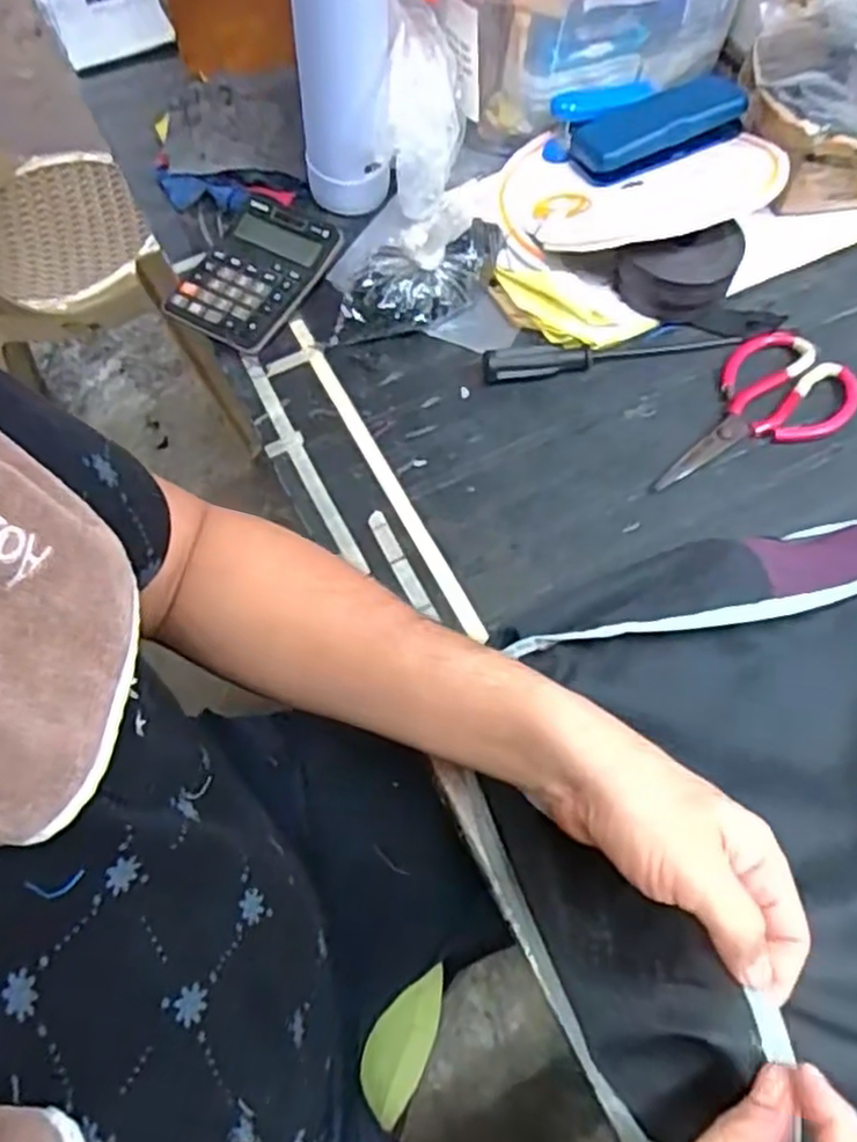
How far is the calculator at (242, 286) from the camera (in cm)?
69.8
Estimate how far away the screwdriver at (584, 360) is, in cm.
65.2
